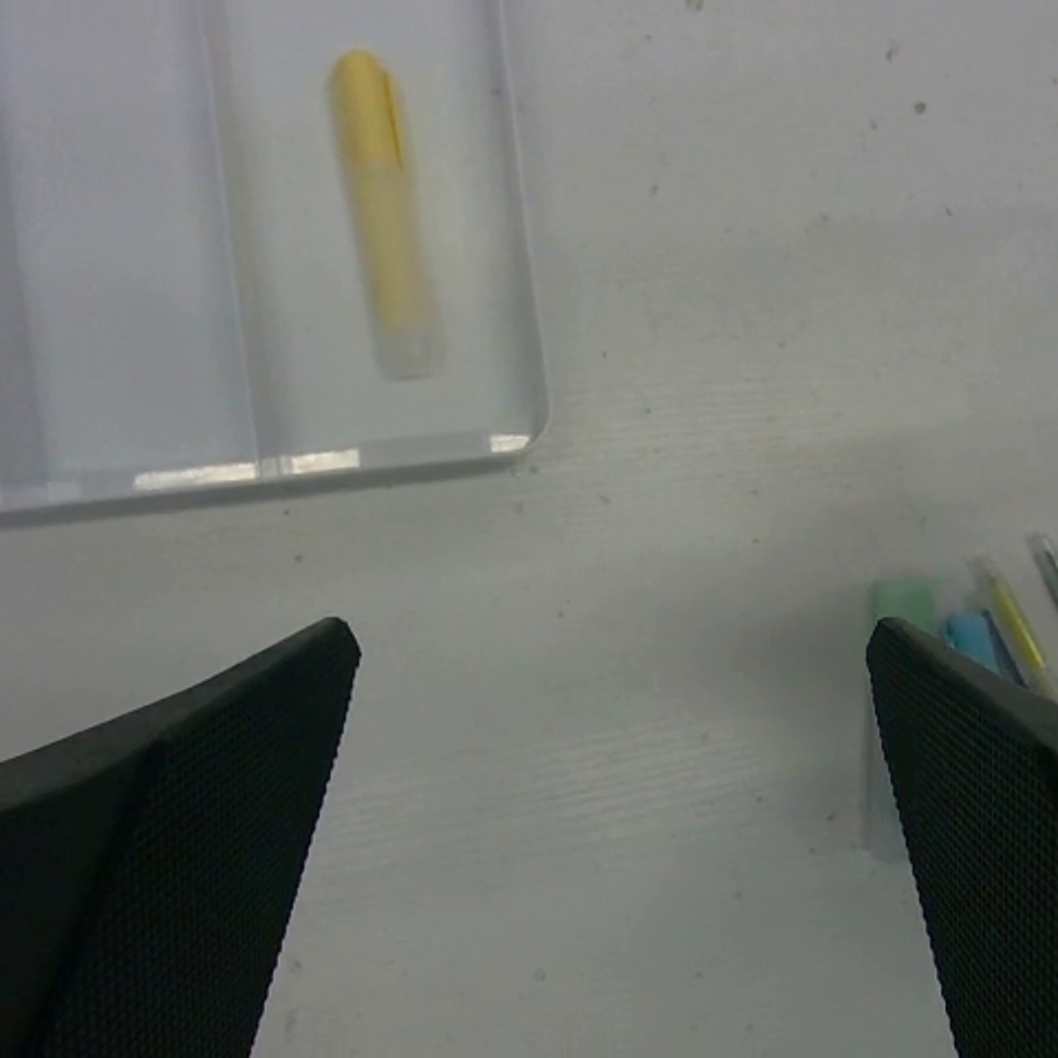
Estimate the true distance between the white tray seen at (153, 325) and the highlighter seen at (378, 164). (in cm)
approximately 10.1 centimeters

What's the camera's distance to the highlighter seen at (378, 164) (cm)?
approximately 31.6 centimeters

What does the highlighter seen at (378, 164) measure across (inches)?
approximately 0.9 inches

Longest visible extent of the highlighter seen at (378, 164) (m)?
approximately 0.119 meters

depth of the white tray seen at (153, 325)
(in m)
approximately 0.312 meters

